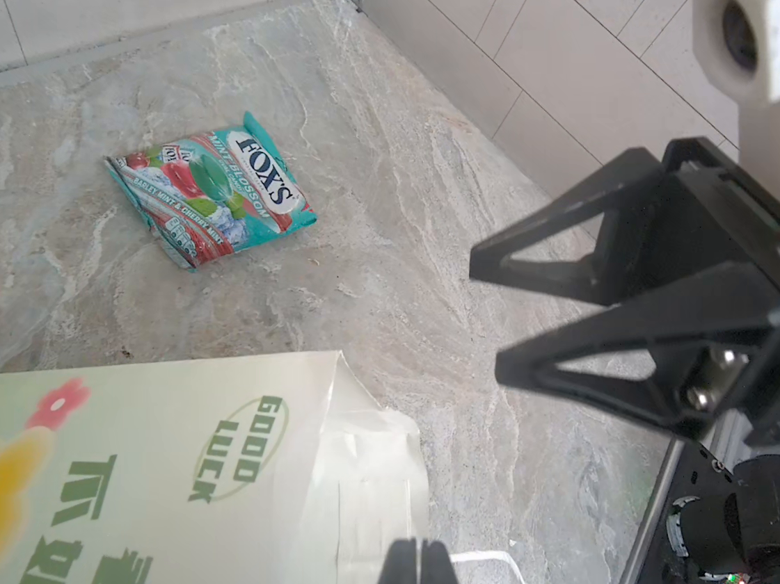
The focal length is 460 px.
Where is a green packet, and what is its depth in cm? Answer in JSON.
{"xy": [215, 194], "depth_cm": 41.7}
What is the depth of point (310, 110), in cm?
56.0
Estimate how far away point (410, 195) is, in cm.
55.5
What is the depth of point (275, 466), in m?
0.14
